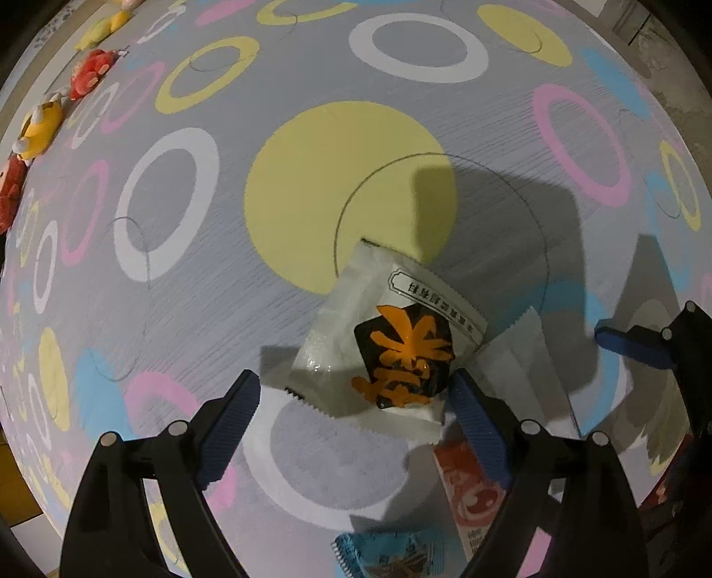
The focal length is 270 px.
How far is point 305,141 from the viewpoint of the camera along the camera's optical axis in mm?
131

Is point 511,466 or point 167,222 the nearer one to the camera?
point 511,466

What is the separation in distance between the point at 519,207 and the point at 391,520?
0.186 m

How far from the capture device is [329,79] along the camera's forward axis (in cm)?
13.2

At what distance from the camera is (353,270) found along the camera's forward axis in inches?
4.74

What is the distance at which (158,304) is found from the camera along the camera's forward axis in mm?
133

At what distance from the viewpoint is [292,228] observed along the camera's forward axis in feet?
0.421

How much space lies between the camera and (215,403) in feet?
0.278

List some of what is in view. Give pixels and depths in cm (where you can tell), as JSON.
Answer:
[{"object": "orange-and-black label", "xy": [378, 351], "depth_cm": 10.9}, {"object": "ring-patterned cloth", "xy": [178, 276]}]

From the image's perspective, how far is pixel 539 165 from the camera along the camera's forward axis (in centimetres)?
11.8

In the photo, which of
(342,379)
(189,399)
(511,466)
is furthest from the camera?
(189,399)

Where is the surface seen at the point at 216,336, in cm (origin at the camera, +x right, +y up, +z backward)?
(-7.2, -1.9, -12.9)

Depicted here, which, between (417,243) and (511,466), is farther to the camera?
(417,243)

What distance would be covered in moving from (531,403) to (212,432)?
0.131m

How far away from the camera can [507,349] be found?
0.108 meters

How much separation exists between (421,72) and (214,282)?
18.0 centimetres

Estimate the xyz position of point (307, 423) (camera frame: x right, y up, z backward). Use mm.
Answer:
(-23, -61, -123)

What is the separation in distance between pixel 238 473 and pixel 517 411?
151 mm
